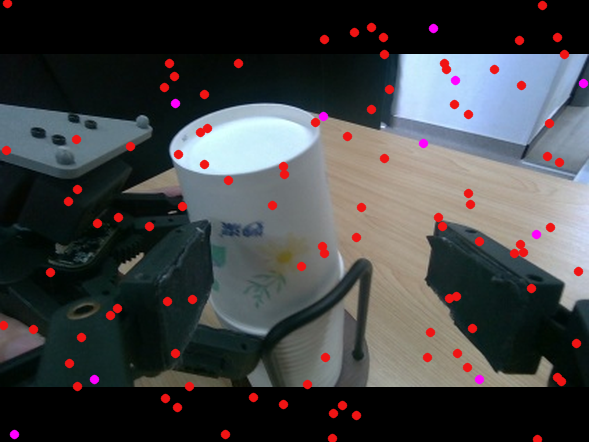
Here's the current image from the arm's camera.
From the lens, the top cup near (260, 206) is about 98 mm away.
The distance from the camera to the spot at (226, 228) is 104 mm.
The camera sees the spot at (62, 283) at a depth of 133 mm.
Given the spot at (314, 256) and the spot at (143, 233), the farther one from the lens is the spot at (143, 233).
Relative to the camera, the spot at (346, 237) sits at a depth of 339 mm.
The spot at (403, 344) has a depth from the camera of 240 mm.
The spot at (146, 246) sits 175 mm from the camera.
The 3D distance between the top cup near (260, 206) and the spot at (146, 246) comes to 109 mm.
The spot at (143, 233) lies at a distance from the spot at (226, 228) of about 93 mm.
